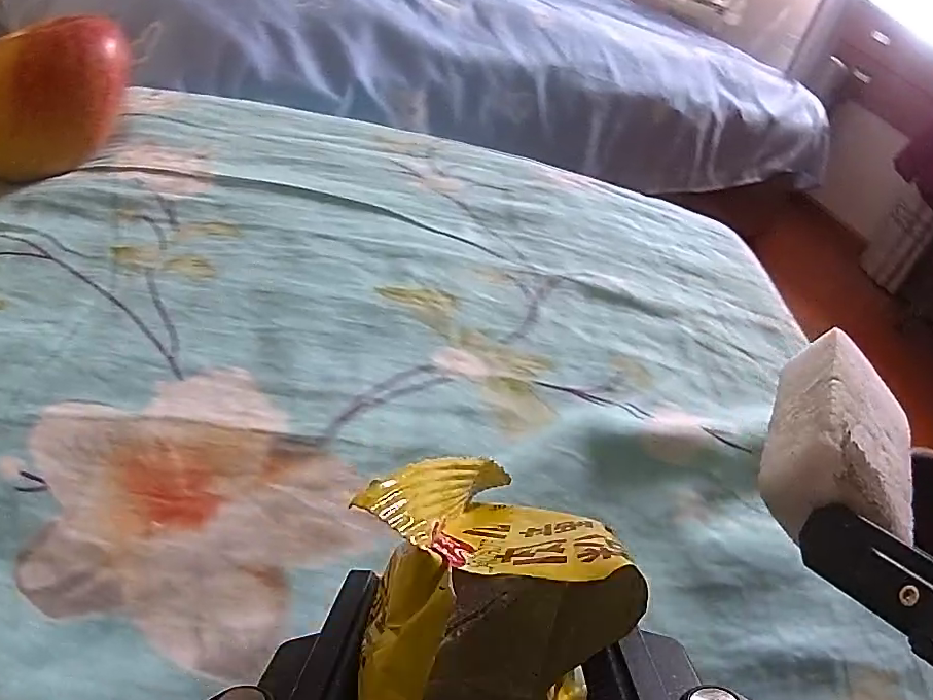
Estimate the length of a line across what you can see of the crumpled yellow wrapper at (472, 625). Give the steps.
Physical size ≈ 3.9 cm
Edges: (368, 624), (634, 627)
Apparent size = √((634 - 368)² + (627 - 624)²) = 266 px
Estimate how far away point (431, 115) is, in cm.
51.6
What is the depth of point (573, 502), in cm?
20.0
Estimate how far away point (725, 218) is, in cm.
133.9
